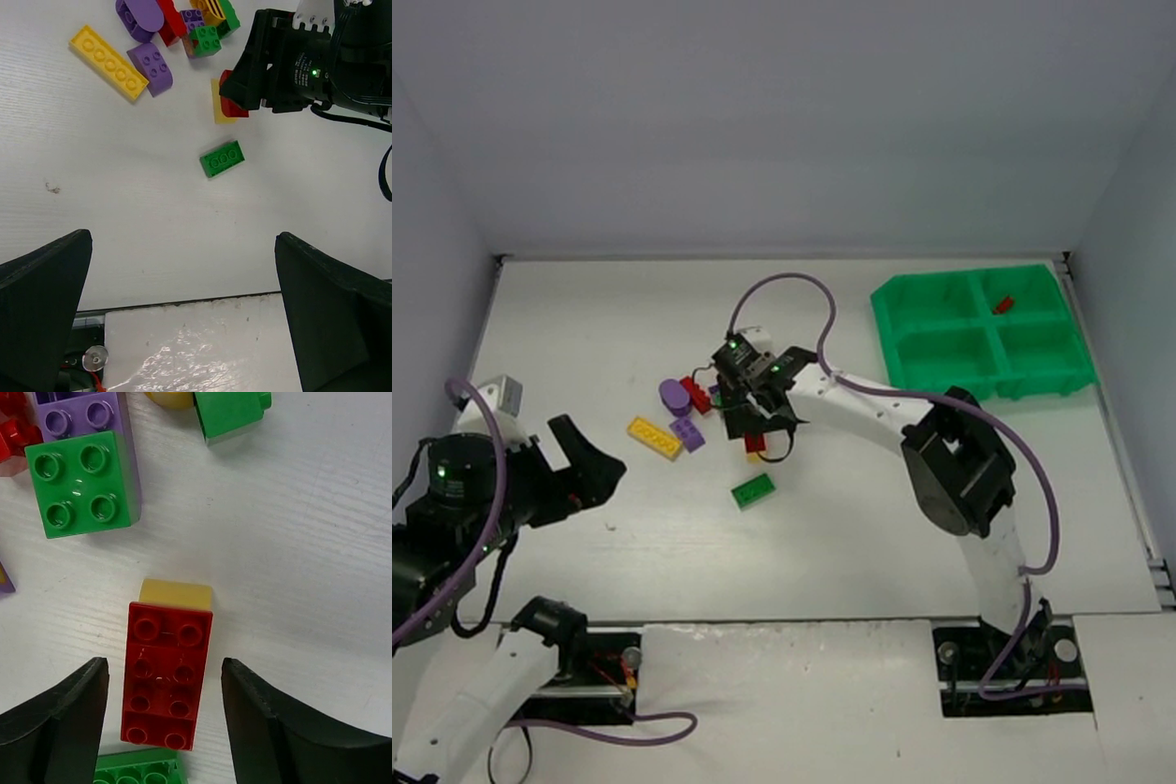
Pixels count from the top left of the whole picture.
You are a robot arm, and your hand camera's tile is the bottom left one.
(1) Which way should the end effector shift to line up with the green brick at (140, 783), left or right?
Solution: left
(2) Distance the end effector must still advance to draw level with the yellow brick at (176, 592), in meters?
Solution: 0.032 m
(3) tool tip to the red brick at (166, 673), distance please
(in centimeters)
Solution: 0.4 cm
